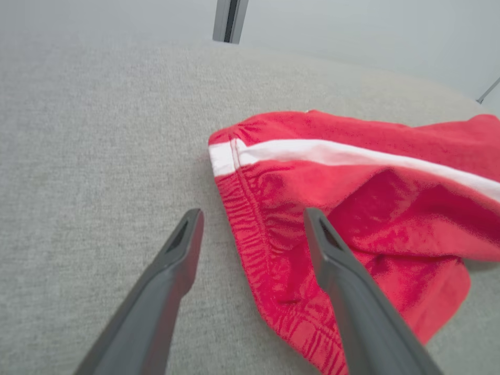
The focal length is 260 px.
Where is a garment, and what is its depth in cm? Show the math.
Position in the image: (370, 207)
Edge pixels: (354, 118), (436, 332)
Size in pixels = √((436 - 354)² + (332 - 118)²) = 229 px
Actual size ≈ 13.9 cm
Depth = focal length · actual size / size in pixels = 260 · 13.9 / 229 = 15.8 cm
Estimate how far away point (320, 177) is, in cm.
13.5
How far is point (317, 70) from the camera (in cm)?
36.7
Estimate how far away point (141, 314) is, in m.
0.063
